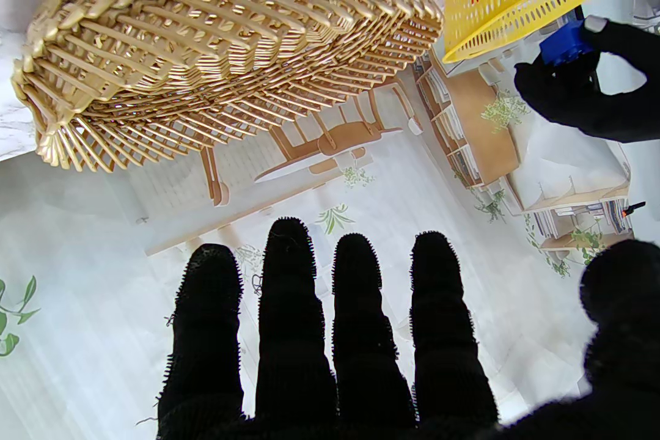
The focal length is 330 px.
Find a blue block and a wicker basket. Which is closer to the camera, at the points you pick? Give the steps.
Blue block: at (563, 46), depth: about 27.8 cm
Wicker basket: at (121, 77), depth: about 15.9 cm
Depths: 15.9 < 27.8
Answer: wicker basket
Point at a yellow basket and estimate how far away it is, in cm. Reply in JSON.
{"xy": [487, 23], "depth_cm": 31.8}
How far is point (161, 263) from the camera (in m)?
0.598
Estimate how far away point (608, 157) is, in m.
1.187
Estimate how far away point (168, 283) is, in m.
0.598
